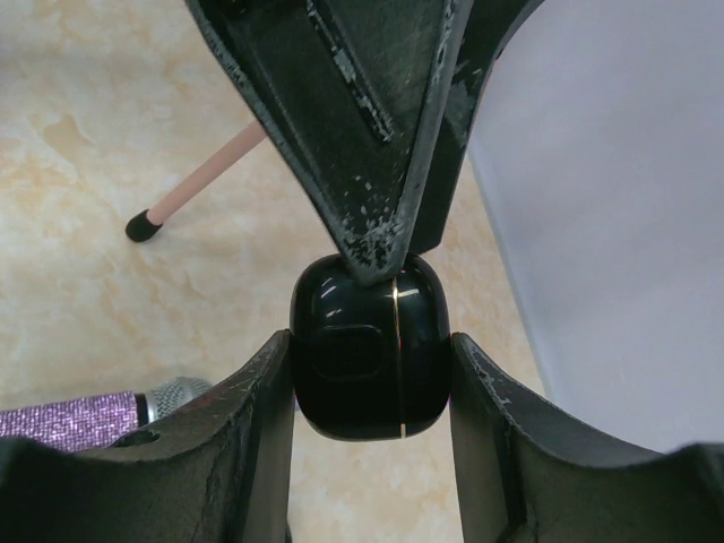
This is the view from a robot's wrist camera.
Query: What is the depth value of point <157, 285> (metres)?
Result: roughly 0.399 m
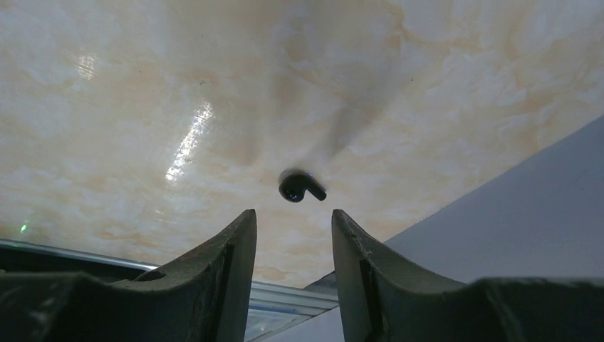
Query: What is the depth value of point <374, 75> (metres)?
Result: roughly 0.129 m
